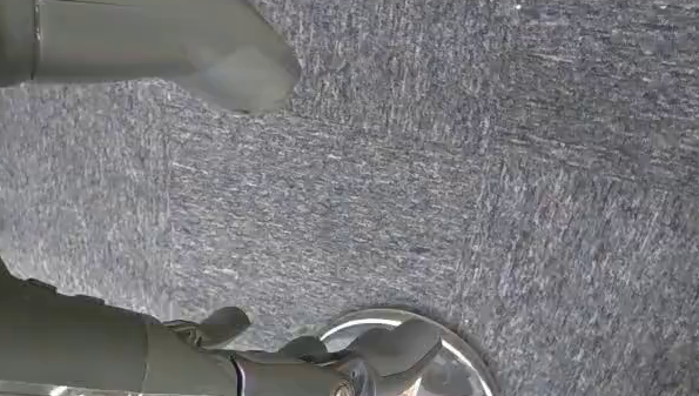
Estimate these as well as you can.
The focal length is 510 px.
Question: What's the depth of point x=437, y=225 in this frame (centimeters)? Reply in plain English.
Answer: Point x=437, y=225 lies at roughly 75.7 centimeters from the camera.

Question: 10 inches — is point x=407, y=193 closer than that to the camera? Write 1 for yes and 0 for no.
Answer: 0

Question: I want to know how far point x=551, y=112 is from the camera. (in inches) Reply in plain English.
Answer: The distance between the lens and point x=551, y=112 is 25.8 inches.

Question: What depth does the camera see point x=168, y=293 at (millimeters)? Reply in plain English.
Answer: From where the picture was taken, point x=168, y=293 is about 1004 millimeters away.

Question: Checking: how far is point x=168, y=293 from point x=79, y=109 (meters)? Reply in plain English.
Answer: Measured in 3D, the distance from point x=168, y=293 to point x=79, y=109 is 0.397 meters.

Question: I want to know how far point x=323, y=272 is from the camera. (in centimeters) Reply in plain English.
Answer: From the viewpoint of this photo, point x=323, y=272 is 85.3 centimeters away.

